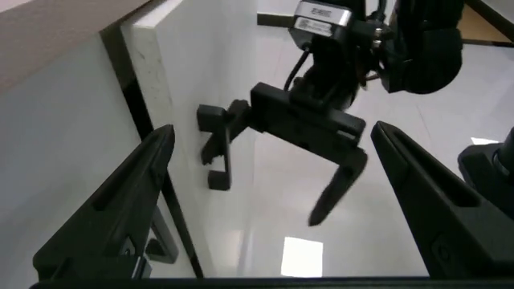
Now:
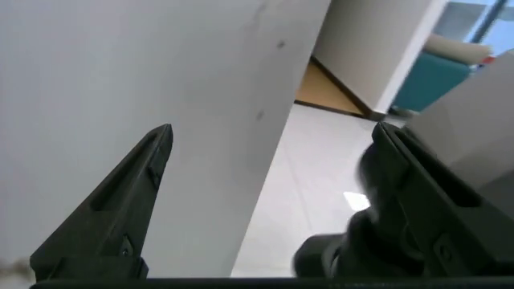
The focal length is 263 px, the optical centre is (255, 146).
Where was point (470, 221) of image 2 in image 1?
on the gripper
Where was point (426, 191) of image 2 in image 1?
on the gripper
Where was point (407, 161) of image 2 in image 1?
on the gripper
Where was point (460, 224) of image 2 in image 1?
on the gripper
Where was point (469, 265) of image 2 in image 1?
on the gripper
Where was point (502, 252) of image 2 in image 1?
on the gripper
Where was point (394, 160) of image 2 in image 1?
on the gripper
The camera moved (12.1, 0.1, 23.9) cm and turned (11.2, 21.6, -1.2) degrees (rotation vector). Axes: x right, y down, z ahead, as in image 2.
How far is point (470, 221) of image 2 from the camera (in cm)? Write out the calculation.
Same point in image 1: it moves with the camera, so can't triangulate
Depth by eye ≈ 7.2 cm
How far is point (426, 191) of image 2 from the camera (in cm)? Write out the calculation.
Same point in image 1: it moves with the camera, so can't triangulate
Depth by eye ≈ 8.7 cm
